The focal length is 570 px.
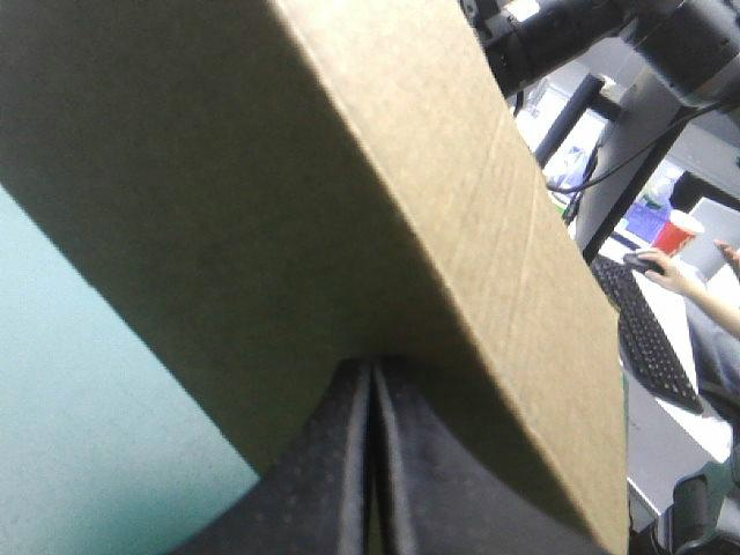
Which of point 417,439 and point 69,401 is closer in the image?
point 417,439

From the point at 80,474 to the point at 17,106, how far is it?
1.119ft

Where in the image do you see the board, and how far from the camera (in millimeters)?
(289,195), 106 millimeters

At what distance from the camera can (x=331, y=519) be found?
2.54 inches

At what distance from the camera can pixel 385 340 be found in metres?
0.117

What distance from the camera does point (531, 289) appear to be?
0.523 feet

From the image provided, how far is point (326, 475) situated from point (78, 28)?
85 mm

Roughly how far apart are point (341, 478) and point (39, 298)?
488 millimetres

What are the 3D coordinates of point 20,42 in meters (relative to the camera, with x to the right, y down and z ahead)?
(-0.063, -0.038, 0.105)

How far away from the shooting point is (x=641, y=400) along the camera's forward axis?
0.719m

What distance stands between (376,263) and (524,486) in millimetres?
62

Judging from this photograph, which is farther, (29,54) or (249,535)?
(29,54)

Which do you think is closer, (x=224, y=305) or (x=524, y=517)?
(x=524, y=517)

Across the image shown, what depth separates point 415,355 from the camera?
0.382 feet

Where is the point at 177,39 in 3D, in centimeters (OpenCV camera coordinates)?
(-3.1, -3.5, 9.6)

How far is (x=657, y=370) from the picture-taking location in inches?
31.10

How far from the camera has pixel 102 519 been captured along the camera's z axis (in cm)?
36.4

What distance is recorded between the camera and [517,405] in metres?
0.118
